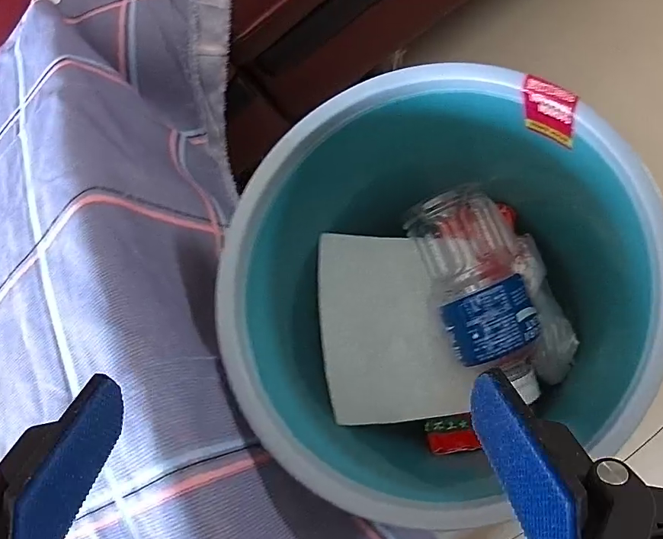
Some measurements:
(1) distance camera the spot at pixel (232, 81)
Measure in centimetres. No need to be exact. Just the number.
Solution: 51
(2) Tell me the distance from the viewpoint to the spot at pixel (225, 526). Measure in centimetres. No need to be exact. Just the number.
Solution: 17
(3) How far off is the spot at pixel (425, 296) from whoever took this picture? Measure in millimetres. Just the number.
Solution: 325
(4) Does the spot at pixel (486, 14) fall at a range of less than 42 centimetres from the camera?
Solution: No
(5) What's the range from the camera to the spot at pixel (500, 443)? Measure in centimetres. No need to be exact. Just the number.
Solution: 10
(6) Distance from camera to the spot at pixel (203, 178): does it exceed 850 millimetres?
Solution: No
